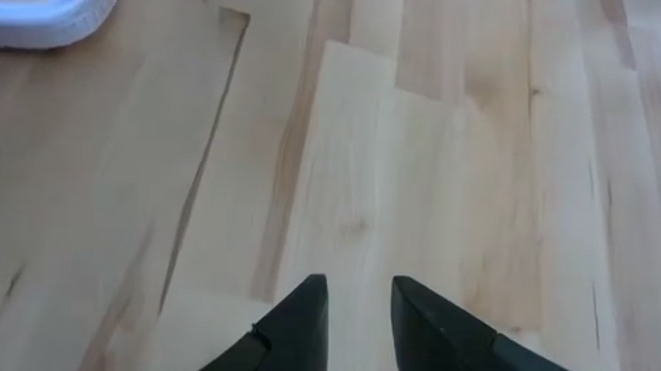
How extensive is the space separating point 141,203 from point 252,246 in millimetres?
51

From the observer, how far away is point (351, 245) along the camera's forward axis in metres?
0.211

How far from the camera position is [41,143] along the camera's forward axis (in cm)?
19.2

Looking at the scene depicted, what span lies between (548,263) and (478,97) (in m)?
0.105

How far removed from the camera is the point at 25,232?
17.4 cm

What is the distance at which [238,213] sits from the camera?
203 millimetres

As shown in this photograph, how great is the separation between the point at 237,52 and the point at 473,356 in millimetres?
213

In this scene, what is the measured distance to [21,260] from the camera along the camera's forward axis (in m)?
0.170

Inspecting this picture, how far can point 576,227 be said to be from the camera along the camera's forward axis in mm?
253

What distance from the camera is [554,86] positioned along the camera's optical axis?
0.299 m

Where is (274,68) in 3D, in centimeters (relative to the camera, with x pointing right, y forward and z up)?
(-3.0, 24.4, 6.2)

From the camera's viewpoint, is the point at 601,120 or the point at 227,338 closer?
the point at 227,338

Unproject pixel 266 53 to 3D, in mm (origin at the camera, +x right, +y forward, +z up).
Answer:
(-35, 247, 71)

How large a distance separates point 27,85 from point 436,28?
22.9 cm

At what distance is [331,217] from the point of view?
214 mm

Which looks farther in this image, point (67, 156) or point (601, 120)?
point (601, 120)

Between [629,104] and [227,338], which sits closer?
[227,338]

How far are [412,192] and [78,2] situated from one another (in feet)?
0.579

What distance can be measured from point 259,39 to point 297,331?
20.7cm

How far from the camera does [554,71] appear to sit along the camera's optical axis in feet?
1.004

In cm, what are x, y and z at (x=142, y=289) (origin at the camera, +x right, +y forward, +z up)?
(-7.6, 17.7, -4.2)
